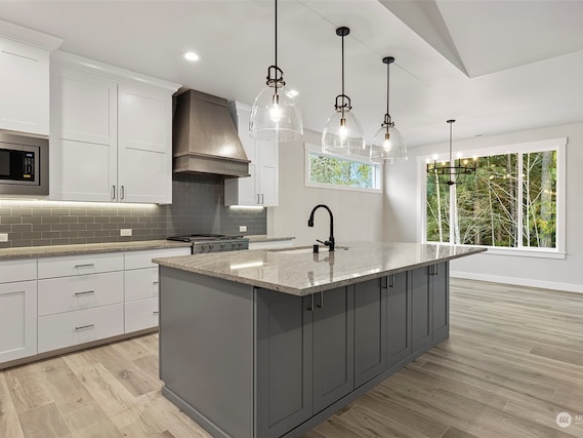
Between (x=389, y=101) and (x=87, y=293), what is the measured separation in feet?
12.9

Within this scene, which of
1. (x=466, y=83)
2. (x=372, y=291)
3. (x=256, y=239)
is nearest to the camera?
(x=372, y=291)

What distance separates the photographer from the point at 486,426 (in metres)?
2.08

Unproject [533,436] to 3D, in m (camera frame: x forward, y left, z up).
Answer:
(1.98, -1.37, -1.23)

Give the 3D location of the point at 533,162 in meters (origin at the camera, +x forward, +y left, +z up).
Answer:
(5.93, -4.09, 0.95)

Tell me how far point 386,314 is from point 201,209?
113 inches

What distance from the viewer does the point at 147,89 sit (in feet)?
12.8

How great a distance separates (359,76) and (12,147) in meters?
3.17

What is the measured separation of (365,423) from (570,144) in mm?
5687

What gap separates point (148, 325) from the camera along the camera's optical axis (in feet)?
12.1

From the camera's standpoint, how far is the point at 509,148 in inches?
240

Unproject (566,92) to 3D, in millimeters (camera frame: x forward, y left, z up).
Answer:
(4130, -3246, 1489)

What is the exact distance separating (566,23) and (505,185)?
396cm

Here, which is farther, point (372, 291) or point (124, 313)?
point (124, 313)

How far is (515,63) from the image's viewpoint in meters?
3.39

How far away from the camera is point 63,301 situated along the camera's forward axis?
124 inches

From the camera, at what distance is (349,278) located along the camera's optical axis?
1.77 meters

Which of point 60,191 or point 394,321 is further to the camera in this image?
point 60,191

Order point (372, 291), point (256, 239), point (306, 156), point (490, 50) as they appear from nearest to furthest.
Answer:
point (372, 291), point (490, 50), point (256, 239), point (306, 156)

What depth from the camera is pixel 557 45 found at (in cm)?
306

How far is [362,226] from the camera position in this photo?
23.7ft

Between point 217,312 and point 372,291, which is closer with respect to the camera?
point 217,312

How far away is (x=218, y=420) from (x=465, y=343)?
2.48 metres
